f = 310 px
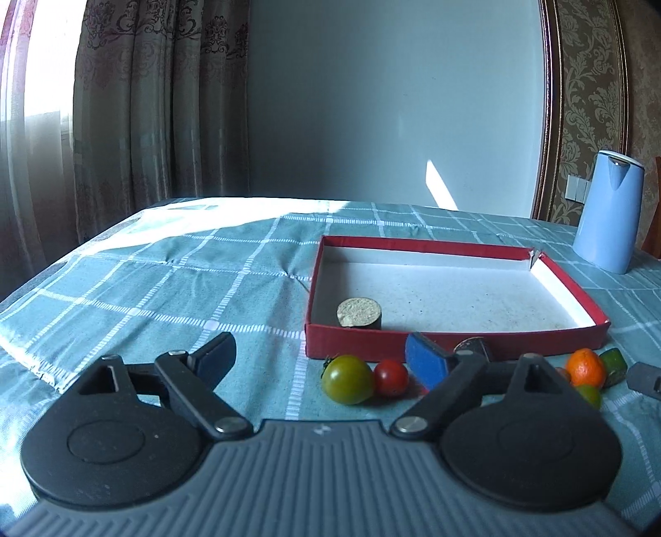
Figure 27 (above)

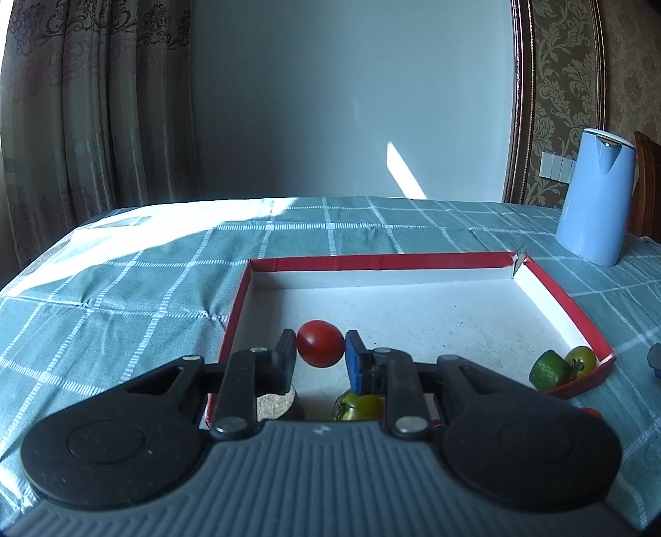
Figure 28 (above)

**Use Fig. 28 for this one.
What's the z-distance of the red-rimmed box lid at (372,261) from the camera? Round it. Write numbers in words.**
thirty-one centimetres

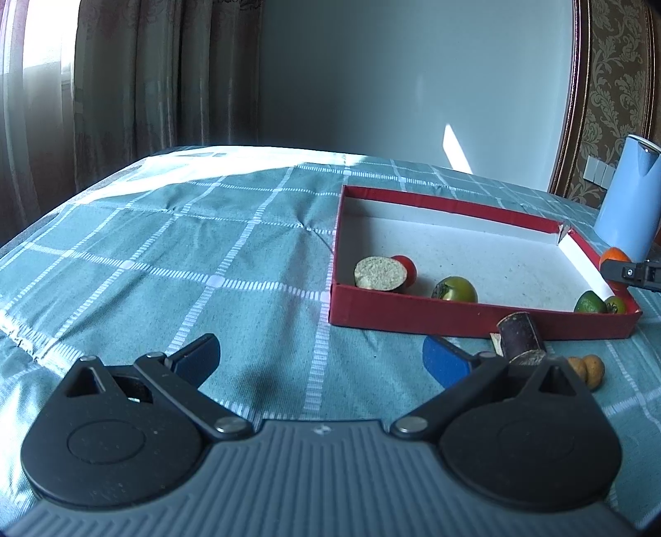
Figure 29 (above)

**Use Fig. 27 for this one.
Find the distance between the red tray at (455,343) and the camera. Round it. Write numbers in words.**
twenty-one centimetres

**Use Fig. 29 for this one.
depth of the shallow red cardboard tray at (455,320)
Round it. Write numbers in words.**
eighteen centimetres

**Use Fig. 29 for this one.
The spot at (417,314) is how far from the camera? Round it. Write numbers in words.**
eighteen centimetres

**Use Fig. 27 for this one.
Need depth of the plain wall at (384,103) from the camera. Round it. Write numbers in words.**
one hundred four centimetres

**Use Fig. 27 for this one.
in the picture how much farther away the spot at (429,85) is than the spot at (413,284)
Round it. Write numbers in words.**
sixty-two centimetres

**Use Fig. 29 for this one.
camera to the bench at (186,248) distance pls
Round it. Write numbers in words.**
twenty-six centimetres

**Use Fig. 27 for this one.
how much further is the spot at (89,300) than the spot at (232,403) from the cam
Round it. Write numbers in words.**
nine centimetres

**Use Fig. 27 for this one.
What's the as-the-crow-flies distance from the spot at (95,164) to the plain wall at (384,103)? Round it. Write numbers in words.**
one hundred one centimetres

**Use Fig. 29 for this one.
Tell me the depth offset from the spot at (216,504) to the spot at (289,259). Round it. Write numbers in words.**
twenty-two centimetres

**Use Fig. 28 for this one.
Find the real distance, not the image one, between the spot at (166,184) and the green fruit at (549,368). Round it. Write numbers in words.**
one hundred twenty-one centimetres

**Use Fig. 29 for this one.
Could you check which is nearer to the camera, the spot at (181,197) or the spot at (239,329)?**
the spot at (239,329)

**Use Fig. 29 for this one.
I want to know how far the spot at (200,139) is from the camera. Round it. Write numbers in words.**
ninety centimetres

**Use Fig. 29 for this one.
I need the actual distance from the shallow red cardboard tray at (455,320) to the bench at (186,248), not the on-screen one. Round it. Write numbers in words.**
twenty-three centimetres

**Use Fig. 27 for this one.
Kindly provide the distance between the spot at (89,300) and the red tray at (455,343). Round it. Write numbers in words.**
thirty-seven centimetres

